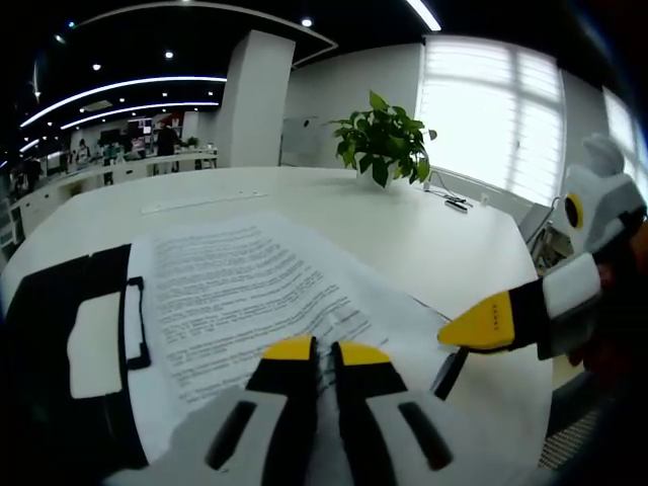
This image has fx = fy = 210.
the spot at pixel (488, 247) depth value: 14 inches
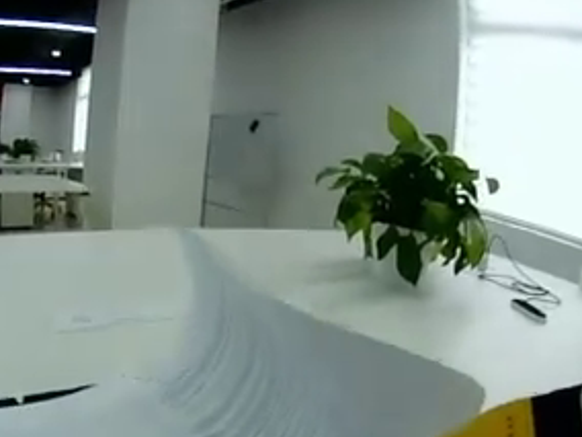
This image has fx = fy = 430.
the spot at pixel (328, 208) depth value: 125 inches
